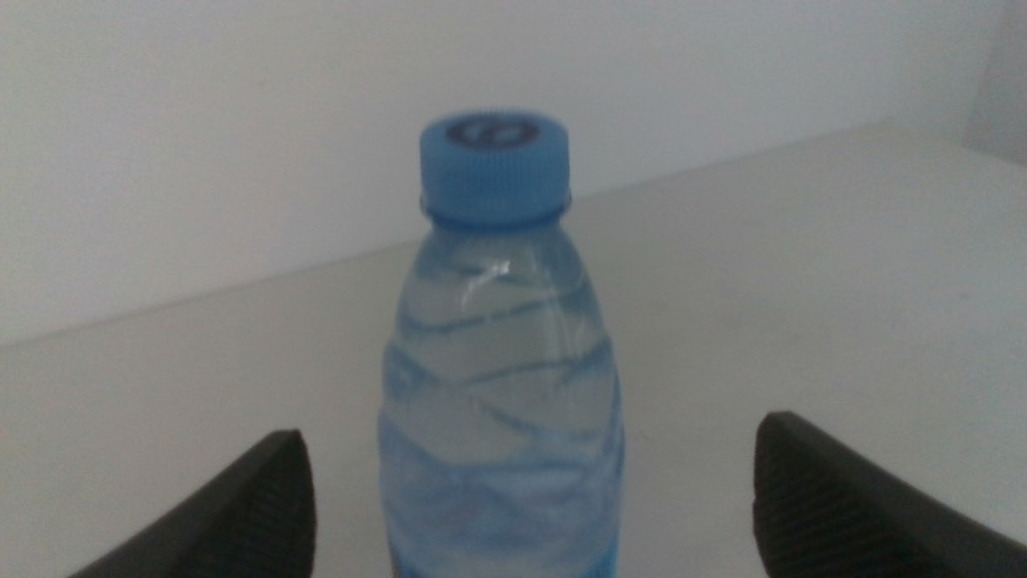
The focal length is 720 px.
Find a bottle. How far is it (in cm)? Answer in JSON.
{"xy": [472, 511], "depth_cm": 27.7}
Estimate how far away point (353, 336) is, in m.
0.38
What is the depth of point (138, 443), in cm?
30.9
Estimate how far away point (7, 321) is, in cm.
36.9
